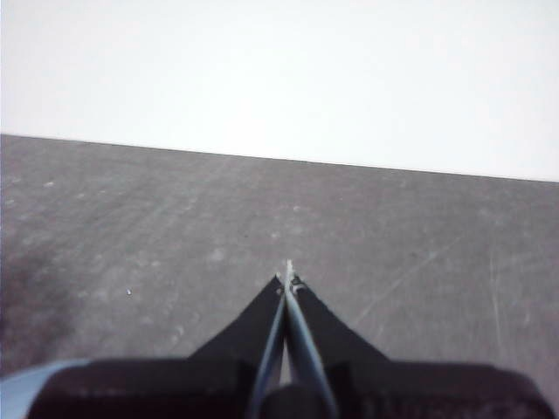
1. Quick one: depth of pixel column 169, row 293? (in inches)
The depth is 17 inches.
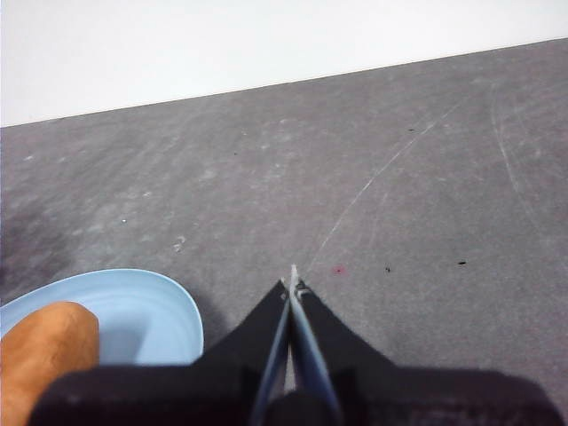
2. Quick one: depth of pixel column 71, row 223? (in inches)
The depth is 17 inches.
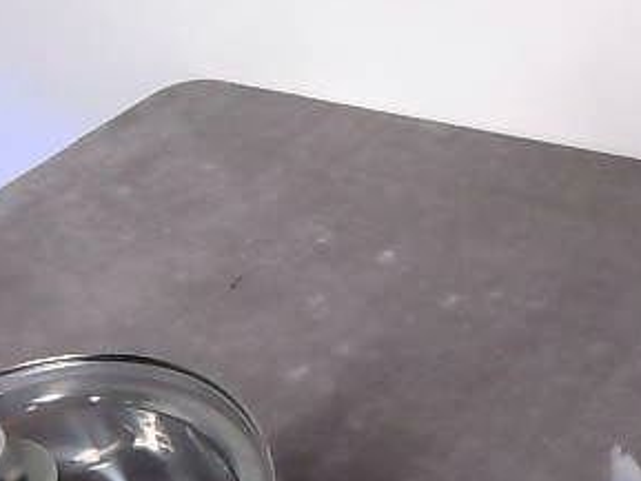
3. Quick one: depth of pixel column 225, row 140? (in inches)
The depth is 39 inches.
